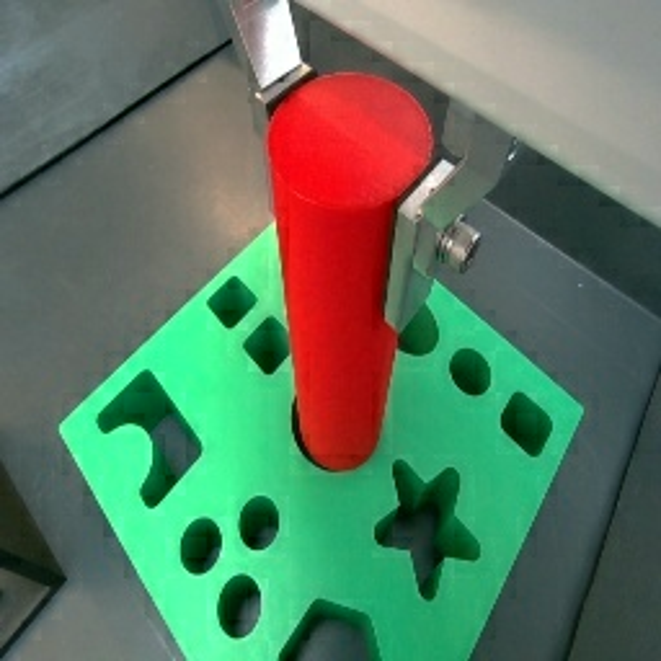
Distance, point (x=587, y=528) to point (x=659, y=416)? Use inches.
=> ~3.3 inches
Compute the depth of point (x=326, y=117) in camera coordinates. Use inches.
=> ~4.9 inches
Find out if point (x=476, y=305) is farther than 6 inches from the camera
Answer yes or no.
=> yes
